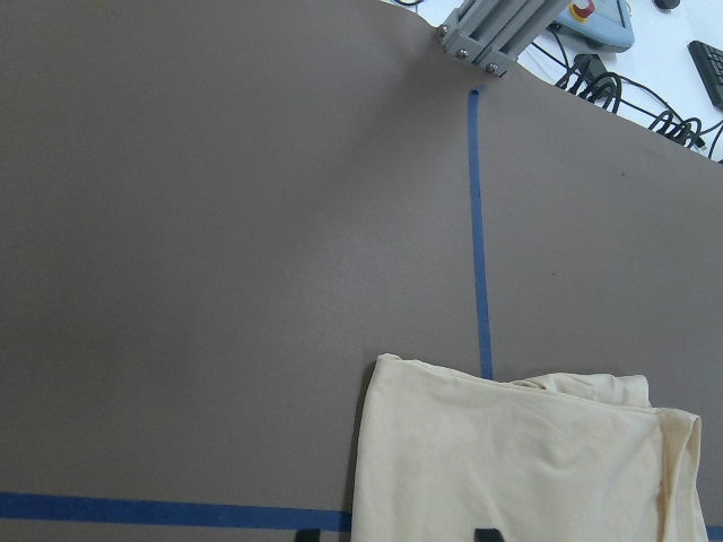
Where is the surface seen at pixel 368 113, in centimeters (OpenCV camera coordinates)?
(0.5, -12.2, 39.8)

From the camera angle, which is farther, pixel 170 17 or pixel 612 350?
pixel 612 350

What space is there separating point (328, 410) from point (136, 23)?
0.272 meters

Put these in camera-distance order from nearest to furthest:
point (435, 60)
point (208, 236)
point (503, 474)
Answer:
1. point (208, 236)
2. point (503, 474)
3. point (435, 60)

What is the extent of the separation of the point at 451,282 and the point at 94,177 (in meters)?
0.233

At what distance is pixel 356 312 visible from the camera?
32.9 centimetres

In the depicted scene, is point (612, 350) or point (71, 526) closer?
point (71, 526)

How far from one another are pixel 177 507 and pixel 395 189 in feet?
0.803

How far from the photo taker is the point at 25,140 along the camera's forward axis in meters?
0.278

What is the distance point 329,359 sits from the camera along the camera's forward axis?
309mm

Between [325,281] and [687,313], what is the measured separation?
0.359 metres

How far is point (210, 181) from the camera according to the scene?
1.043 feet

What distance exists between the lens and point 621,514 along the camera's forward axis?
13.92 inches

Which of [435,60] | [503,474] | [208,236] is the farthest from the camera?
[435,60]

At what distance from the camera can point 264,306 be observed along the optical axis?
0.303 m

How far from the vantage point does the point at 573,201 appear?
0.470 m

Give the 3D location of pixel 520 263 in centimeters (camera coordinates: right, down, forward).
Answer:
(12.3, -0.8, 41.0)

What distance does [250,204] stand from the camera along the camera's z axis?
32.4cm

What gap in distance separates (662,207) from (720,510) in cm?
28.4

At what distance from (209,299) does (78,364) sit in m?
0.071

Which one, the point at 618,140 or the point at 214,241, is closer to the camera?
the point at 214,241

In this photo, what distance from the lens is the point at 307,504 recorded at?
10.77 inches

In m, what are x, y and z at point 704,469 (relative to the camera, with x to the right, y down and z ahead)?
(0.272, 0.155, 0.415)
